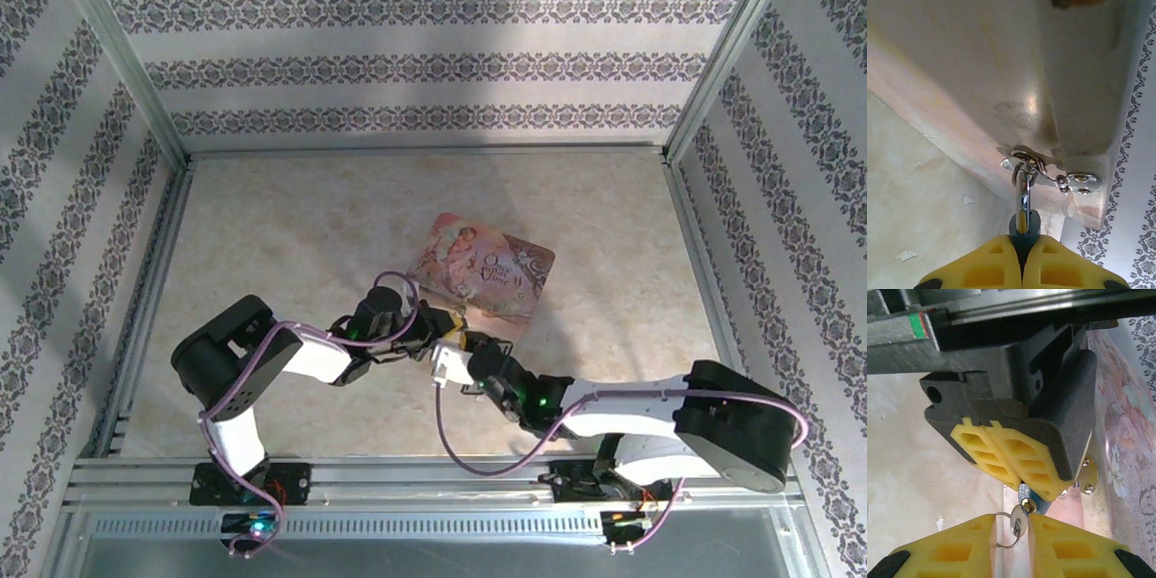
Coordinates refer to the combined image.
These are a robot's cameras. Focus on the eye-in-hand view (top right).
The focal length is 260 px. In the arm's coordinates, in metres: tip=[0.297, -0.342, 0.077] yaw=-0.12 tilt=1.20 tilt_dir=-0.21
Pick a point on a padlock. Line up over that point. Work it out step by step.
Padlock: pixel (1025, 229)
Where the gripper would land: (894, 210)
Gap right in the picture ≈ 0.002 m
Gap up in the picture ≈ 0.010 m (measured in the arm's xy plane; from this camera angle, the point appears below the landing spot)
Picture right, in the arm's axes = (cos(yaw), sin(yaw)) = (cos(-0.12), sin(-0.12)) = (0.993, -0.120)
Picture up, in the arm's axes = (-sin(yaw), cos(yaw)) = (0.120, 0.993)
Move = gap right × picture right + gap up × picture up = 0.002 × (0.993, -0.120) + 0.010 × (0.120, 0.993) = (0.003, 0.010) m
New position = tip + move = (0.297, -0.342) + (0.003, 0.010) = (0.300, -0.332) m
Length of the move = √(0.003² + 0.010²) = 0.010 m
Already lined up (within 0.02 m)? 0.010 < 0.02, so yes
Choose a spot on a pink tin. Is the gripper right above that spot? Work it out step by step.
Pink tin: pixel (978, 72)
Where the gripper would land: (894, 210)
Gap right in the picture ≈ -0.006 m (measured in the arm's xy plane; from this camera angle, the point appears right of the landing spot)
Gap up in the picture ≈ 0.064 m
Picture right, in the arm's axes = (cos(yaw), sin(yaw)) = (cos(-0.12), sin(-0.12)) = (0.993, -0.120)
Picture up, in the arm's axes = (-sin(yaw), cos(yaw)) = (0.120, 0.993)
Move = gap right × picture right + gap up × picture up = -0.006 × (0.993, -0.120) + 0.064 × (0.120, 0.993) = (0.002, 0.064) m
New position = tip + move = (0.297, -0.342) + (0.002, 0.064) = (0.299, -0.278) m
Length of the move = √(0.002² + 0.064²) = 0.064 m
Lined up (within 0.02 m)? 0.064 ≥ 0.02, so no
